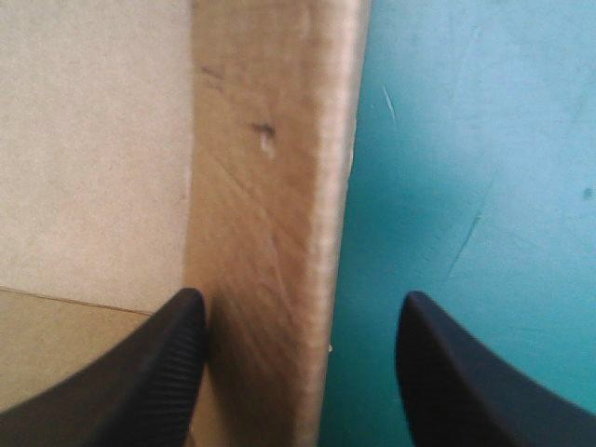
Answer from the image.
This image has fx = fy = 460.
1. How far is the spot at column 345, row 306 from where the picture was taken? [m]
about 0.184 meters
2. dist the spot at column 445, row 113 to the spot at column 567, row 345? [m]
about 0.099 meters
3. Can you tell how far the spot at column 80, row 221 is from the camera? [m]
about 0.192 meters
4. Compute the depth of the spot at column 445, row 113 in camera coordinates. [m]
about 0.161 meters
